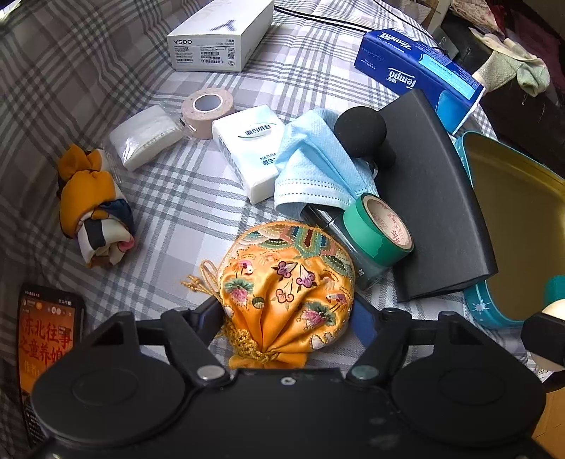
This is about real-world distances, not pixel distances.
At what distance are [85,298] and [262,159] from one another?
6.64 inches

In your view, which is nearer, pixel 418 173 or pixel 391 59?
pixel 418 173

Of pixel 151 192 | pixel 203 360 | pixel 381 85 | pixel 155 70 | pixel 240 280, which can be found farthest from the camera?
pixel 381 85

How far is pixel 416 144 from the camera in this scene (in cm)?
17.7

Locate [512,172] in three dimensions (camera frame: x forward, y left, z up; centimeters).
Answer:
(24.4, -28.8, 7.8)

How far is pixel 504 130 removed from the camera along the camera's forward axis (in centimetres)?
85.8

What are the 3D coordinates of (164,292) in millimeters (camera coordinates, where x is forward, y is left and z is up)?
(161, 85, -40)

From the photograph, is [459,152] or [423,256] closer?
[423,256]

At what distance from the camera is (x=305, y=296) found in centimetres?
12.1

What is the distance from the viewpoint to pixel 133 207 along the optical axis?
0.184 m

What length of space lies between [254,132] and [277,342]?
14.6cm

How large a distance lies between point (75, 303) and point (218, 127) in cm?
17.3

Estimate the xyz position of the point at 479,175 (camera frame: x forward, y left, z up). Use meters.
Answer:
(0.234, -0.212, 0.064)

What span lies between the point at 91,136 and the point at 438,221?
305 mm

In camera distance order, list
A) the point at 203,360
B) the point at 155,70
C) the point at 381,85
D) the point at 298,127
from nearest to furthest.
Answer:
the point at 203,360 → the point at 298,127 → the point at 155,70 → the point at 381,85

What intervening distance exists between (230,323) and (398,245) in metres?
0.101

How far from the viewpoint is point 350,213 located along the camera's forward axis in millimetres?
154

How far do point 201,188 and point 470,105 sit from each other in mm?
287

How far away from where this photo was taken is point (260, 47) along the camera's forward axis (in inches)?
11.68

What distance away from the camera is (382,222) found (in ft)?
0.556

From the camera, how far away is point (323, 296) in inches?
4.85

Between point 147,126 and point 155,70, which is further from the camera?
point 155,70

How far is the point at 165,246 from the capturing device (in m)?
0.175
